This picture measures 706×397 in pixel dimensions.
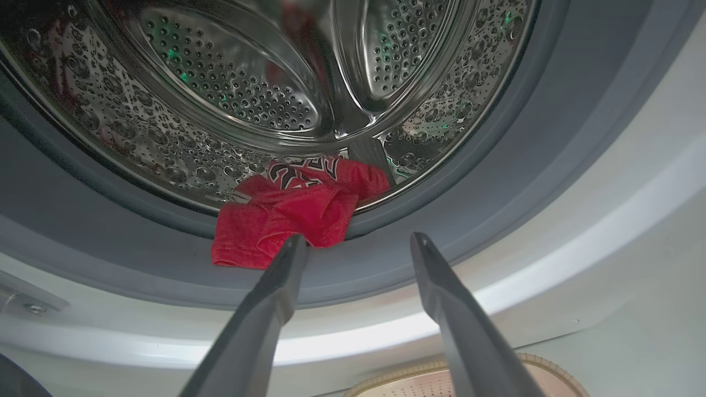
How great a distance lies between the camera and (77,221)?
150 mm

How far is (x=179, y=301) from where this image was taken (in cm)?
18.9

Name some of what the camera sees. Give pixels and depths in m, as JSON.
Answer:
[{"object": "grey gasket", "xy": [111, 259], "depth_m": 0.157}]

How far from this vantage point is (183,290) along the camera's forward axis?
184mm

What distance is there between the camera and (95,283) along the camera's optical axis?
159mm

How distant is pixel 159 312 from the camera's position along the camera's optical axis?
195 millimetres

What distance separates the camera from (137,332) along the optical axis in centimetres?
20.2

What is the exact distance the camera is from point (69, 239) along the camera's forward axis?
142mm

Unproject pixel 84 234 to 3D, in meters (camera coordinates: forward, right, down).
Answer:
(0.151, -0.158, 0.013)

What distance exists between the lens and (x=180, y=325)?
20.7 cm

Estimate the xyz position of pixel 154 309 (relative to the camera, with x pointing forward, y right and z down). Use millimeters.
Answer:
(191, -145, 71)
